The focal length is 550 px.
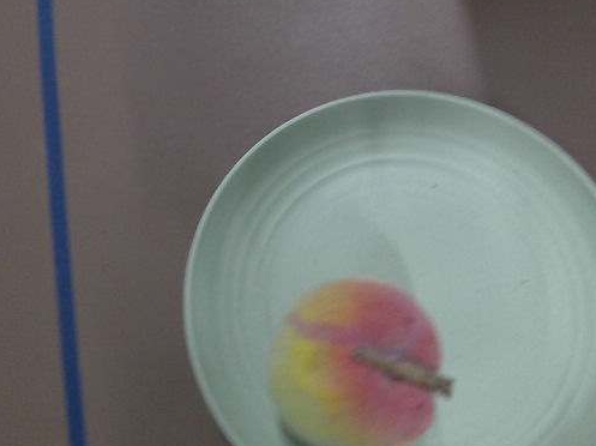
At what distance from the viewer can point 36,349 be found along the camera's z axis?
32.3 centimetres

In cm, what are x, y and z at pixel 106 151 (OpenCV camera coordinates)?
(-11.4, -4.2, 33.3)

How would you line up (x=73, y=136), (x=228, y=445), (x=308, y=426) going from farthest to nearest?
(x=73, y=136), (x=228, y=445), (x=308, y=426)

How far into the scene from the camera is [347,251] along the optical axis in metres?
0.31

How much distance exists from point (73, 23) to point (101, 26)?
0.059 feet

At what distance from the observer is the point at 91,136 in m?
0.34

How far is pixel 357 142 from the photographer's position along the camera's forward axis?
0.31m

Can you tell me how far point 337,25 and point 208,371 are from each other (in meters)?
0.21

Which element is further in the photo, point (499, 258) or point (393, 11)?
point (393, 11)

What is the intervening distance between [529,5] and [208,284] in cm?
24.7

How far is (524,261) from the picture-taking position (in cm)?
29.6

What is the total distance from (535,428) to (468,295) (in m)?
0.07

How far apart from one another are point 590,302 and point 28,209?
320 mm

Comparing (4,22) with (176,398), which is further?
(4,22)

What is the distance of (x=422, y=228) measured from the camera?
12.02 inches

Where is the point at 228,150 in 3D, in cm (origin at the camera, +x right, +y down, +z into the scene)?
(-4.1, -4.3, 32.6)

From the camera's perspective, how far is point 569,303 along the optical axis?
289mm

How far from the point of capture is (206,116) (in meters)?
0.33

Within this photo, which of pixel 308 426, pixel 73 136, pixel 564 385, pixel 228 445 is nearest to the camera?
pixel 308 426

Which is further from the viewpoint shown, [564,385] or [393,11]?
[393,11]

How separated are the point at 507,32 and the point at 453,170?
0.09 m

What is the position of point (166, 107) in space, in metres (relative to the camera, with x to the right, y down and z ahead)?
(-0.079, -0.069, 0.333)

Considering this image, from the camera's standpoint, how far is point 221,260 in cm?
29.8
